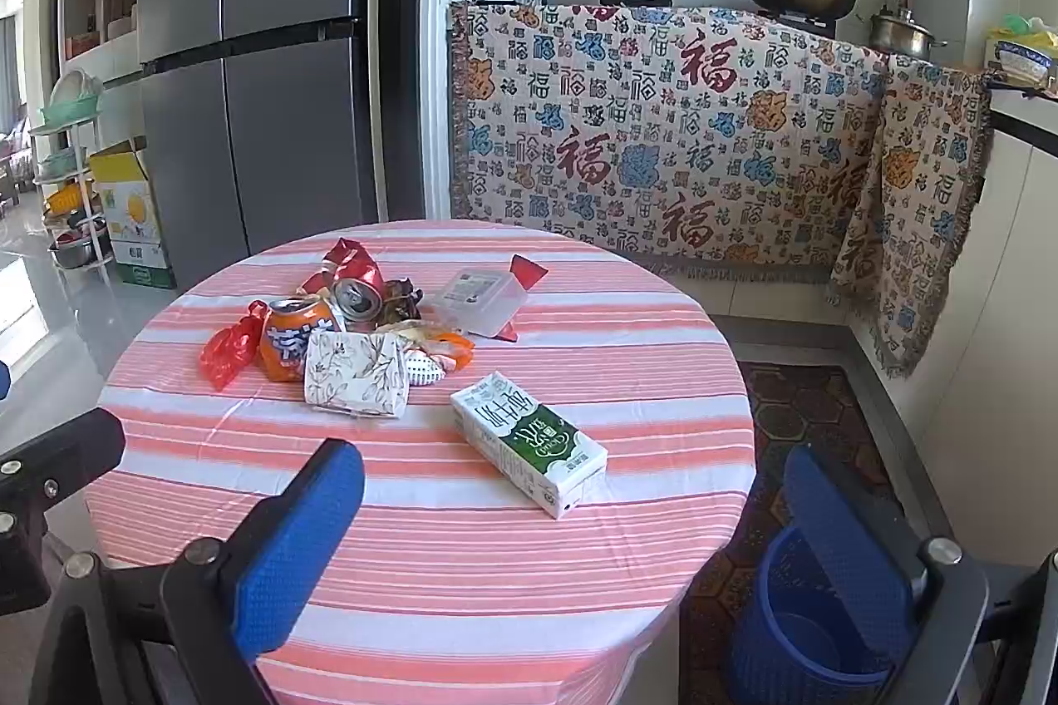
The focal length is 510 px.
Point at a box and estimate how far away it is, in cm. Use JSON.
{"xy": [551, 460], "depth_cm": 31.9}
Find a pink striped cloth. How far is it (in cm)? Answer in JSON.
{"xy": [468, 636], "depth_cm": 23.6}
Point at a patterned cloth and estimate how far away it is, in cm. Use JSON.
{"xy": [695, 140], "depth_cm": 102.6}
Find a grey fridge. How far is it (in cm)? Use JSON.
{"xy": [283, 42], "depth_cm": 95.6}
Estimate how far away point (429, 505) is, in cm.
31.9
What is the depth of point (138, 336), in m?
0.435
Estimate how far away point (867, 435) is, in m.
1.005
